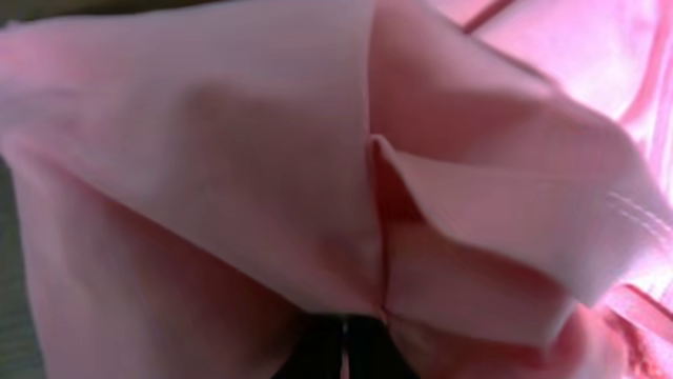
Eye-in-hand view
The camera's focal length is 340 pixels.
Is the point at (650, 304) set back farther from the camera than the point at (130, 34)?
yep
Give me the depth of the point at (606, 310).
It's 116 mm away.
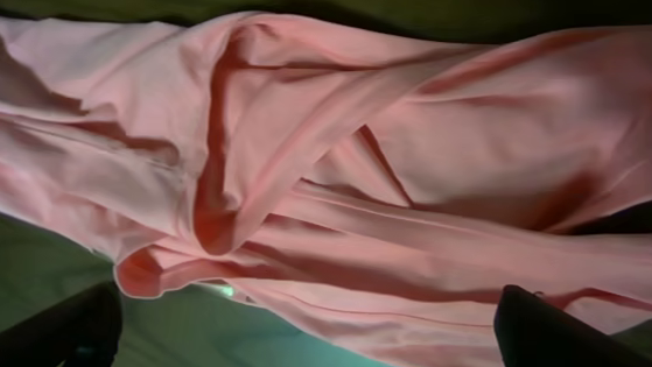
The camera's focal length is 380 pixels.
Is the point at (275, 50) set back farther from the camera than the point at (419, 97)?
yep
Give me the depth of the point at (252, 259).
It's 235 mm away.
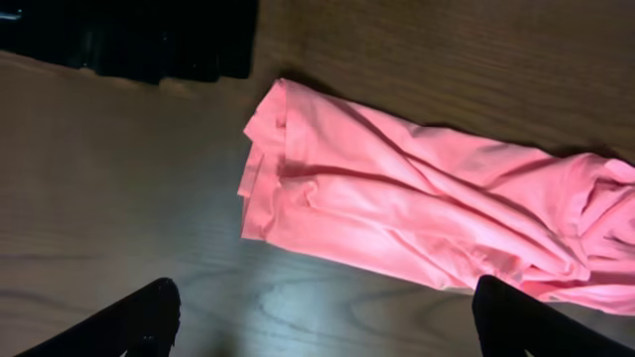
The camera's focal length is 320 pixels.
Is the point at (406, 112) set back farther from the camera than the point at (573, 314)?
nope
Give me the depth of the point at (160, 37).
It's 282 mm away.
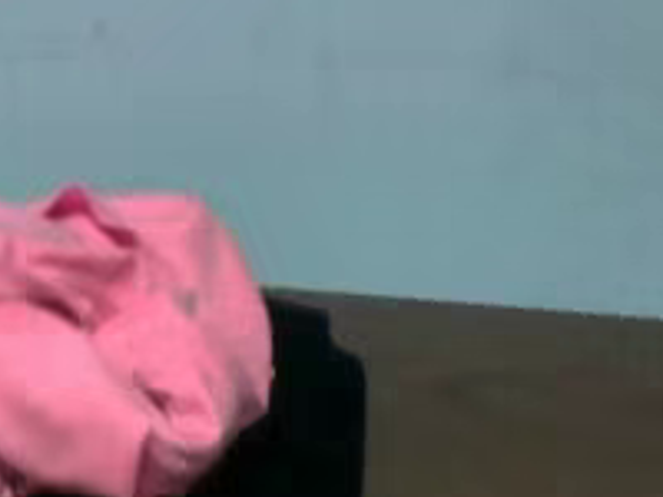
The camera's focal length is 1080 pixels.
Is the point at (217, 250) set back farther from the camera than the point at (300, 270)?
nope
Give me the depth of the point at (591, 309).
It's 643 mm away.
